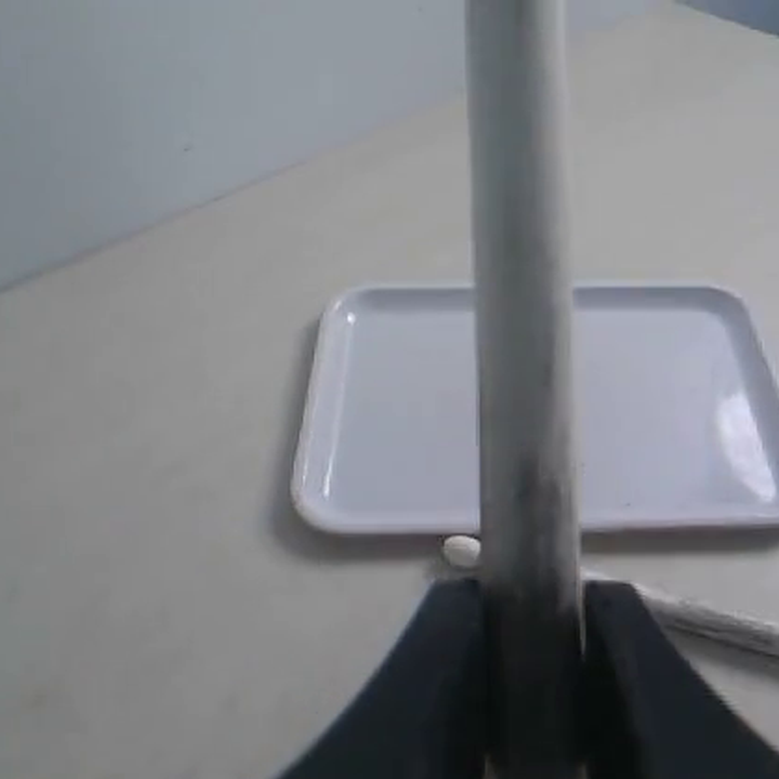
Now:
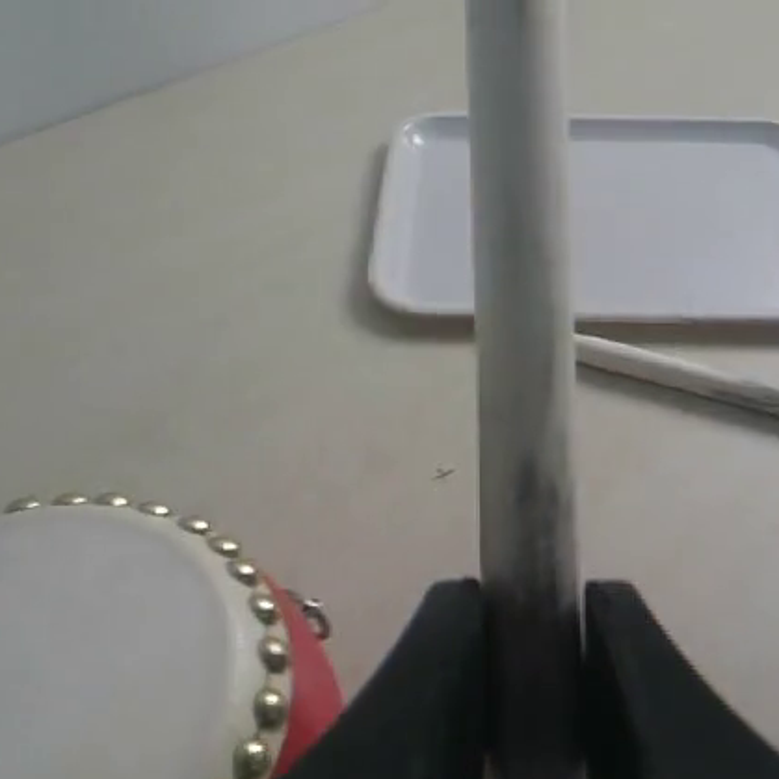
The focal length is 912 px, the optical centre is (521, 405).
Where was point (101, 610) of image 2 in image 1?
out of view
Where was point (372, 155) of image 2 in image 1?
[303, 335]
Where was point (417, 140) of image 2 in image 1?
[350, 318]
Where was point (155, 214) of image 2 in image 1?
[71, 418]
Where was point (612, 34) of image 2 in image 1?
hidden
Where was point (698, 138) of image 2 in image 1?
[633, 306]
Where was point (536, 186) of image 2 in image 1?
moved
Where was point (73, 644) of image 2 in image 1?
out of view
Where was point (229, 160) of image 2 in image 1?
[153, 349]
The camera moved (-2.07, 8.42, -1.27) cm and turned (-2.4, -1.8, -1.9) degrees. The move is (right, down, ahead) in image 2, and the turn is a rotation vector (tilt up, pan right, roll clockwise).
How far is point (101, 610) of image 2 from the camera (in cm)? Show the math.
In image 1: out of view, so can't triangulate
Depth by eye ≈ 21.8 cm
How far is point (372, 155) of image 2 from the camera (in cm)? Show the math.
In image 1: (303, 335)
Lens distortion: small
Corrected for the turn = (303, 335) rotated by (2.4, 1.8, 1.9) degrees = (335, 290)
Parallax in y = 290 - 155 = 135 px
Pixels from centre = 290 - 405 = -115 px
Depth = (focal length × move down - pixels from centre × move ahead) / parallax = (912 × 8.42 - (-115) × (-1.27)) / 135 = (7679.04 - 146.05) / 135 = 7532.99 / 135 = 55.8 cm
